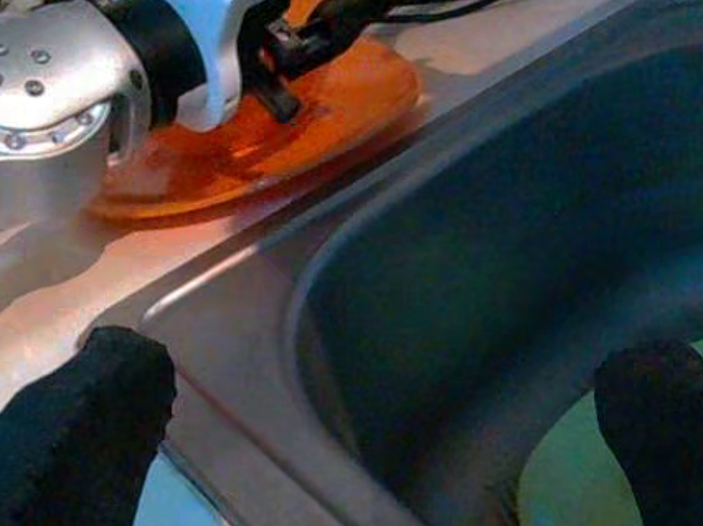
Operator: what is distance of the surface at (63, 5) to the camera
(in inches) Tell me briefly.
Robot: The surface at (63, 5) has a depth from the camera of 9 in.
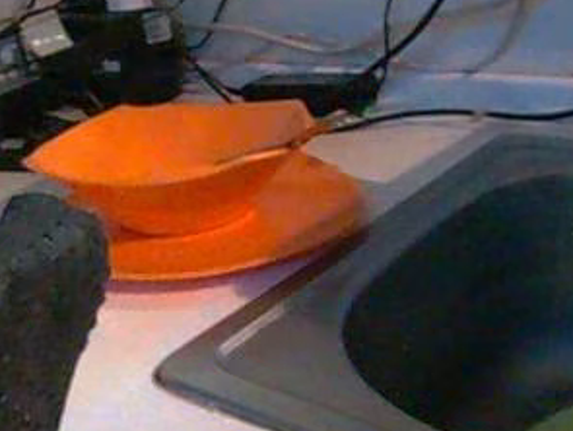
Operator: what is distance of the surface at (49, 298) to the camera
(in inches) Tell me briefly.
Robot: The surface at (49, 298) has a depth from the camera of 3 in.
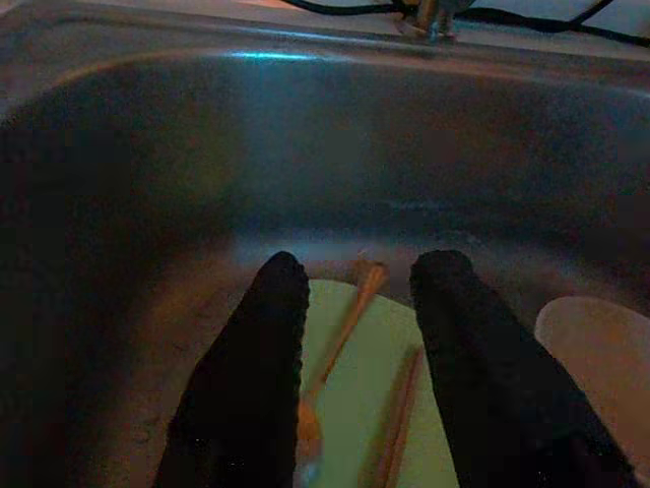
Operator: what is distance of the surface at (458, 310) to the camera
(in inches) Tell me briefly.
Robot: The surface at (458, 310) has a depth from the camera of 3 in.
